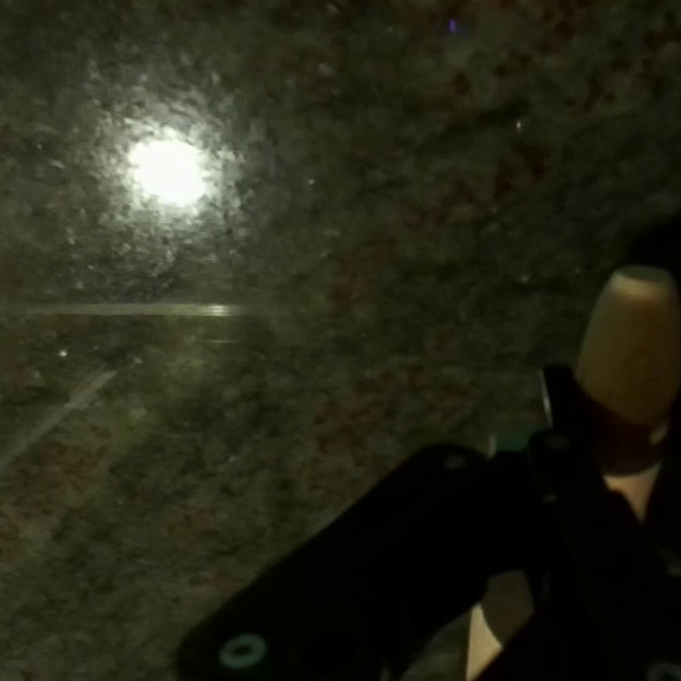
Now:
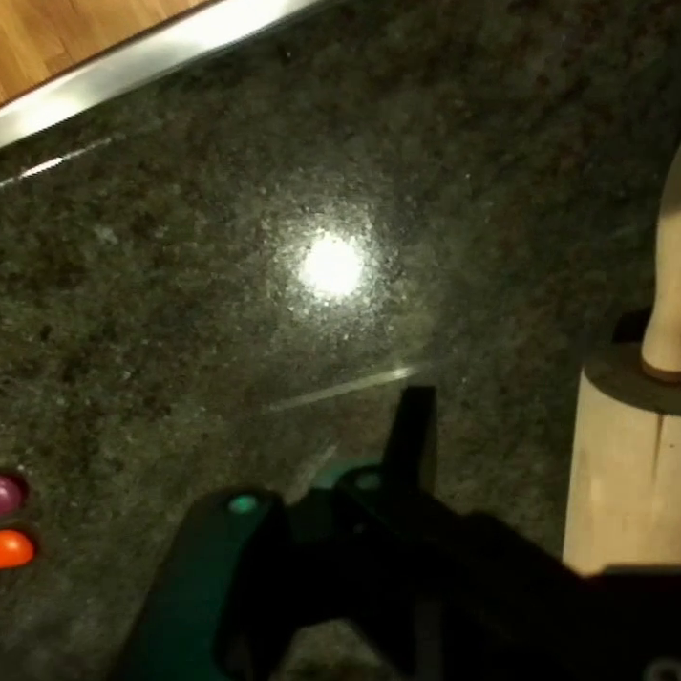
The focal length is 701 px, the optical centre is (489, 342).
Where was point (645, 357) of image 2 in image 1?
moved
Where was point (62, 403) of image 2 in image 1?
out of view
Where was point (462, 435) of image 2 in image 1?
[214, 524]
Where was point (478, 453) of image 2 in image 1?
[231, 552]
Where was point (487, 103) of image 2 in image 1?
[369, 87]
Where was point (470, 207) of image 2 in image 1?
[304, 228]
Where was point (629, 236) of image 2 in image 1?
[518, 336]
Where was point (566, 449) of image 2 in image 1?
hidden
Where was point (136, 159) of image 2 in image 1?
out of view
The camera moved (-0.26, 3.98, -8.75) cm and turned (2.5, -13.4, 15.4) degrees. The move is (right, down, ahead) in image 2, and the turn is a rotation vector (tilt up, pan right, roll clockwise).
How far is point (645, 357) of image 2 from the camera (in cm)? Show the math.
Match in image 1: it moved, so can't triangulate
Depth by eye ≈ 25.8 cm
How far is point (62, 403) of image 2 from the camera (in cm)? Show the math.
Match in image 1: out of view, so can't triangulate
Depth by eye ≈ 34.8 cm
